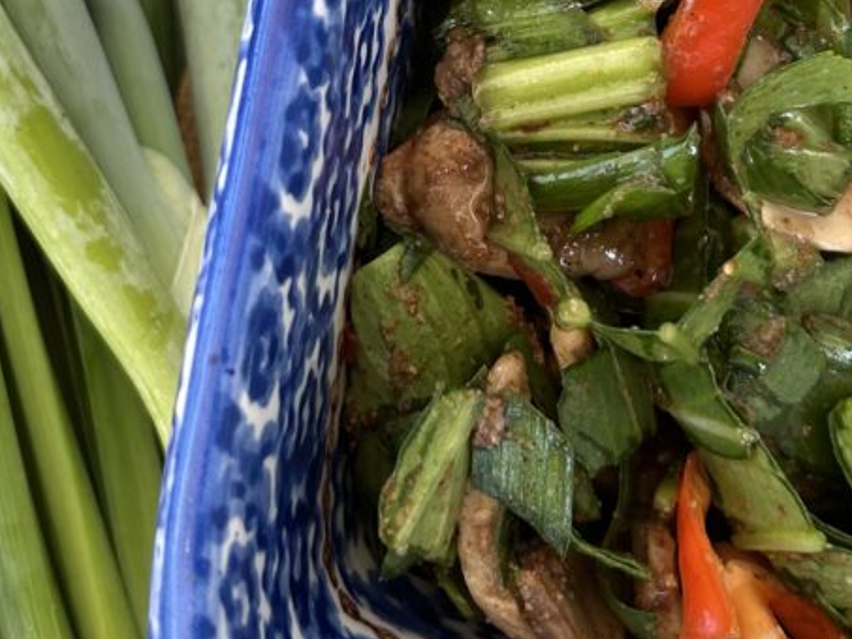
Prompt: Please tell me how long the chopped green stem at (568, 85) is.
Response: I'd guess 22 millimetres.

